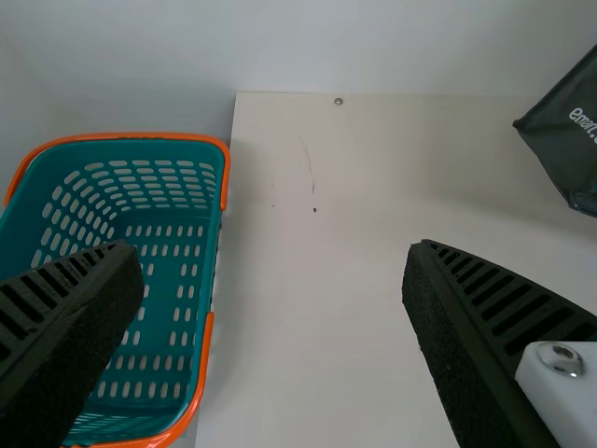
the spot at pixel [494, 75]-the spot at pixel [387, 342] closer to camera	The spot at pixel [387, 342].
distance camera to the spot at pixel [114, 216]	61.6 centimeters.
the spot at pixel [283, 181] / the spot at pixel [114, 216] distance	30.9 centimeters.
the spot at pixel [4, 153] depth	54.4 centimeters.
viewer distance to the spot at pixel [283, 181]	52.6 centimeters.
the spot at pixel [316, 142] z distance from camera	56.0 centimeters.
